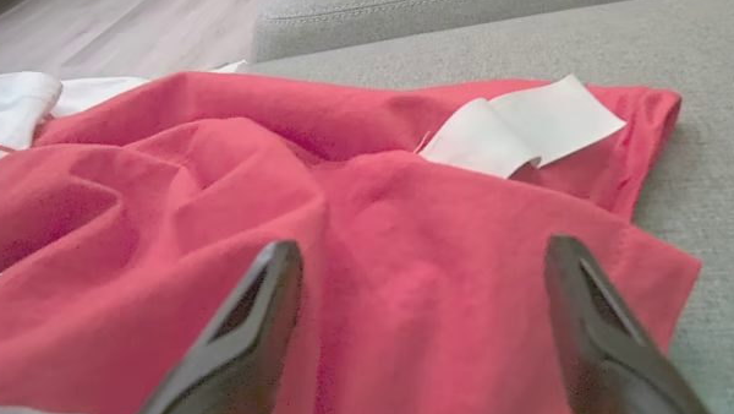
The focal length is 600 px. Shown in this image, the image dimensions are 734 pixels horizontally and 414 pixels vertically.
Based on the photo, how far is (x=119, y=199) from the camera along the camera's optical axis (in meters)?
0.177

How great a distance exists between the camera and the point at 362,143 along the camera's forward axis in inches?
6.97

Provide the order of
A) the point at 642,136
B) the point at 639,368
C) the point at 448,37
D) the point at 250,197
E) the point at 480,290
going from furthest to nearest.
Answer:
the point at 448,37, the point at 642,136, the point at 250,197, the point at 480,290, the point at 639,368

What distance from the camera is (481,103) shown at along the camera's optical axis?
0.167 m

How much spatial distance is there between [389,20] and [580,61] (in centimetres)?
30.9

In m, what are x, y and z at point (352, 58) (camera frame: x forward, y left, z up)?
(0.345, 0.008, 0.085)

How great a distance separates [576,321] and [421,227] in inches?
2.58

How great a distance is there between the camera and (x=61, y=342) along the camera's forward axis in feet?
0.417

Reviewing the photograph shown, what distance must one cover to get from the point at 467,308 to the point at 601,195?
6.1 cm

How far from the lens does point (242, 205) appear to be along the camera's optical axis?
153mm

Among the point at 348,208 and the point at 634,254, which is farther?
the point at 348,208

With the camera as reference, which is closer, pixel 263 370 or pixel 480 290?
pixel 263 370

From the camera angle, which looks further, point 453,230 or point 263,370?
point 453,230

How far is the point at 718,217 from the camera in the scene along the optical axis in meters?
0.167

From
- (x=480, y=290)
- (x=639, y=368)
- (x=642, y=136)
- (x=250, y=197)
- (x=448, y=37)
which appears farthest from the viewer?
(x=448, y=37)

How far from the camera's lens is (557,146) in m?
0.164

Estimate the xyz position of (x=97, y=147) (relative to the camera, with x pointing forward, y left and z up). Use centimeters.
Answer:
(18.9, 8.1, 1.8)

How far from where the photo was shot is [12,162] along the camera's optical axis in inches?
7.83

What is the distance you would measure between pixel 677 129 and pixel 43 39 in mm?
2254

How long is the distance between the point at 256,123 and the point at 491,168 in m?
0.084

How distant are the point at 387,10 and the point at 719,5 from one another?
1.011 ft

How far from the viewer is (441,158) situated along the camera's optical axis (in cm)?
15.9

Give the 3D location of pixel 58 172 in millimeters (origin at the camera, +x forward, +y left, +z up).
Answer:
(185, 91, 10)
